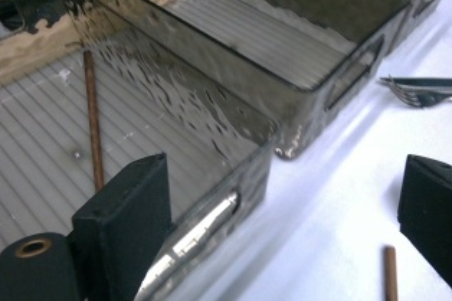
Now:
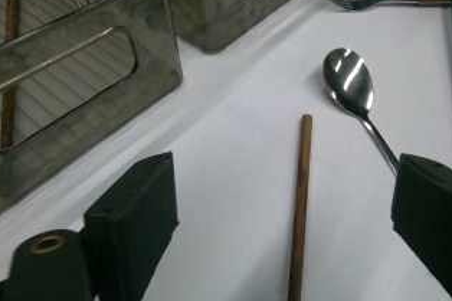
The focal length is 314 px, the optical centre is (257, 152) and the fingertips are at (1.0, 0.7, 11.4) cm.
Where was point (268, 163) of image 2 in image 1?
out of view
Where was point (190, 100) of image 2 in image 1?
[273, 219]
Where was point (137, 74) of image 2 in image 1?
[235, 214]
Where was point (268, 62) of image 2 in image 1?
[344, 173]
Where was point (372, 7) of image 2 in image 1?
[440, 105]
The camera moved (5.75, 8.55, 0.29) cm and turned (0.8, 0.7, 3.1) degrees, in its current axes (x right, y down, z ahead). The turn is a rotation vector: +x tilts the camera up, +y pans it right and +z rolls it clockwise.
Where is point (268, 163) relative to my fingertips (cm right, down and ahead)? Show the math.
Same point in image 1: out of view, so can't triangulate
Depth: about 18.9 cm
Right of the camera = (x - centre x) * depth / focal length = (268 - 257) * 18.9 / 314 = 0.7 cm
Down from the camera = (y - centre y) * depth / focal length = (163 - 152) * 18.9 / 314 = 0.7 cm
From the fingertips = (right, down, depth) - fingertips = (0.7, 0.7, 18.9) - (1.0, 0.7, 11.4) = (-0.3, 0.0, 7.5) cm
Would closing now pinch that exact spot? no
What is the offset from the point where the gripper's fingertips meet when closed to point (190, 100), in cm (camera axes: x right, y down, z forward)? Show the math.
Same point in image 1: (273, 219)
Lens distortion: small
Corrected for the turn = (273, 219) rotated by (-0.8, -0.7, -3.1) degrees = (273, 223)
Parallax in y = 223 - 100 = 123 px
Pixels from centre = 223 - 152 = 71 px
Depth = (focal length * move down - pixels from centre * move ahead) / parallax = (314 * 8.55 - 71 * 0.29) / 123 = (2684.7 - 20.59) / 123 = 2664.11 / 123 = 21.7 cm
Right of the camera = (x - centre x) * depth / focal length = (190 - 257) * 21.7 / 314 = -4.6 cm
Down from the camera = (y - centre y) * depth / focal length = (100 - 152) * 21.7 / 314 = -3.6 cm
From the fingertips = (right, down, depth) - fingertips = (-4.6, -3.6, 21.7) - (1.0, 0.7, 11.4) = (-5.6, -4.3, 10.3) cm
Would closing now pinch that exact spot? no
